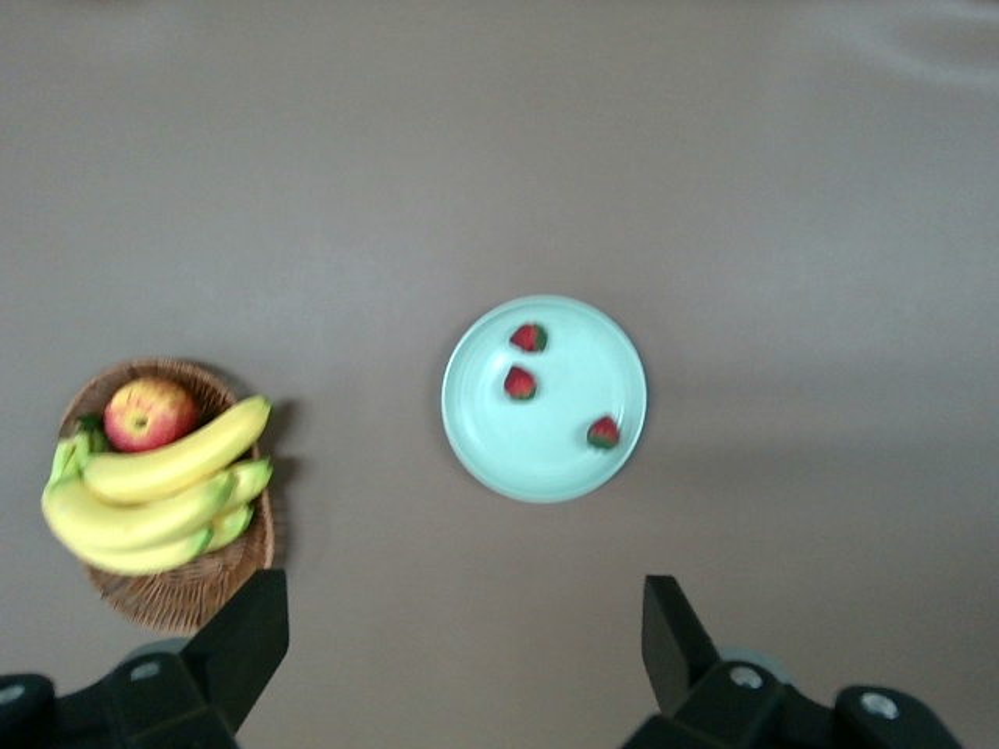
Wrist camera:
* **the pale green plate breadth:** 19.8 cm
